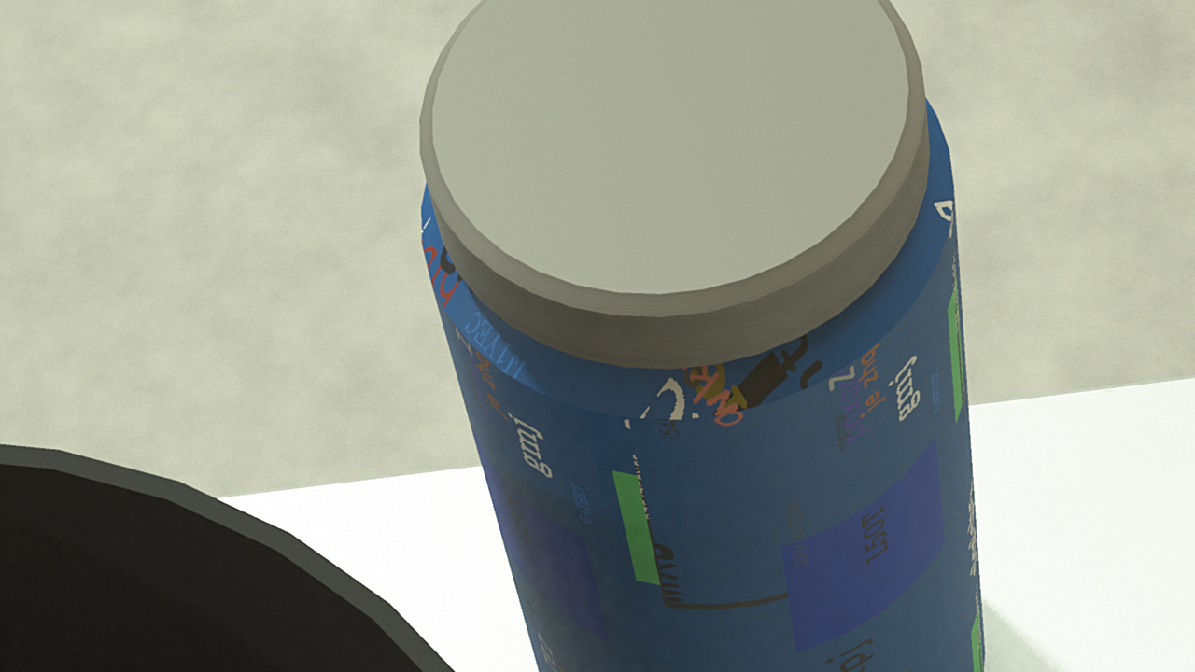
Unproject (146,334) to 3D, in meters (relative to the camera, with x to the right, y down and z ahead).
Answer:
(-0.203, -0.001, 1.579)

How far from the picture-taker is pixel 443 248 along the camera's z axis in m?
0.45

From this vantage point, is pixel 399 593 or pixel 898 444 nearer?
pixel 898 444

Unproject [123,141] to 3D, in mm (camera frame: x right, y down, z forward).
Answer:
(-222, -91, 1646)

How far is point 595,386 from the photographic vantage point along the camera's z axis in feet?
1.43

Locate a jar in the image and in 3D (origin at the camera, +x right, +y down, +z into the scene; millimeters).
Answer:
(709, 331), at (13, -1, 422)

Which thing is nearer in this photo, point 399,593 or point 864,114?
point 864,114

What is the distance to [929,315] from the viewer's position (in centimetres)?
44.5

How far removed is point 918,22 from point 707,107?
1207 millimetres

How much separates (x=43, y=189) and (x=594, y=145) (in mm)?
1230

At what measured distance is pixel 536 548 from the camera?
0.48m

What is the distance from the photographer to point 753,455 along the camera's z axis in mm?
440

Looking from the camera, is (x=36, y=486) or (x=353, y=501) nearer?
(x=36, y=486)

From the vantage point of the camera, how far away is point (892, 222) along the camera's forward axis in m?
0.43

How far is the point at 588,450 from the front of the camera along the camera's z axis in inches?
17.45

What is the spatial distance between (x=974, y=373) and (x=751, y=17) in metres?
1.08

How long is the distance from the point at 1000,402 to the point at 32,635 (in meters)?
0.17

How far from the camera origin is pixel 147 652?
487mm
